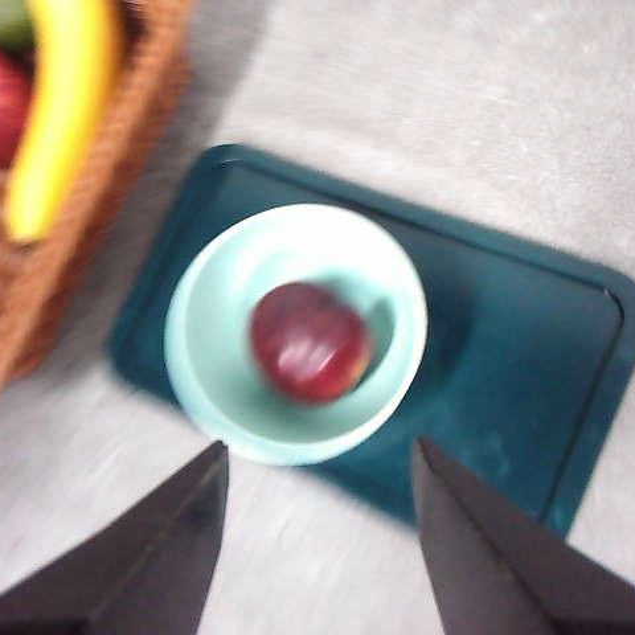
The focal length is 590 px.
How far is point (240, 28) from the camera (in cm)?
38.8
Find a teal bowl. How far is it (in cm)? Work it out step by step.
Pixel: (326, 245)
Edges: (190, 265), (401, 398)
Span in the image = √((401 − 190)² + (398 − 265)²) = 249 px
Actual span ≈ 12.1 cm
Distance = focal length × actual span / span in the image = 590 × 12.1 / 249 = 28.7 cm
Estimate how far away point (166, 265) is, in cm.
36.1
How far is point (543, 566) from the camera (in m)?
0.076
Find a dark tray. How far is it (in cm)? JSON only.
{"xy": [537, 331], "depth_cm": 30.6}
